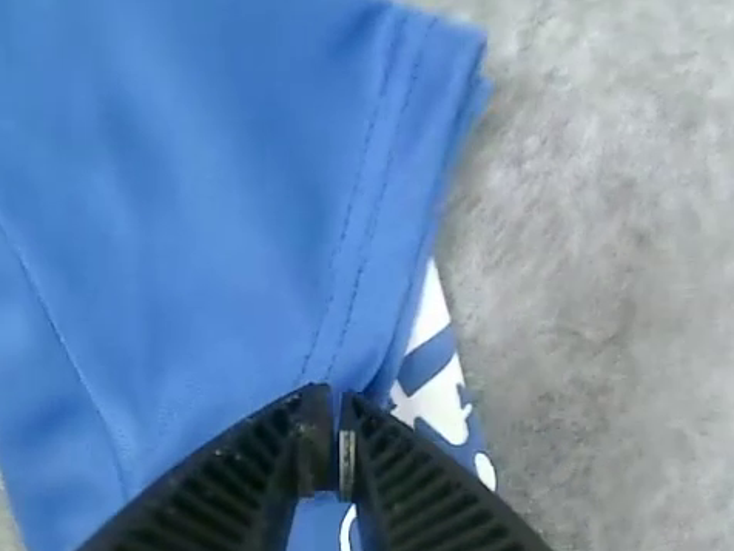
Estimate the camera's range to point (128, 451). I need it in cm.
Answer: 14.4 cm
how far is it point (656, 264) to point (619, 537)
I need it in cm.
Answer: 7.5 cm
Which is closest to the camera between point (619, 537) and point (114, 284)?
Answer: Point (114, 284)
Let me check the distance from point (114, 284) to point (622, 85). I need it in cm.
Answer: 12.7 cm
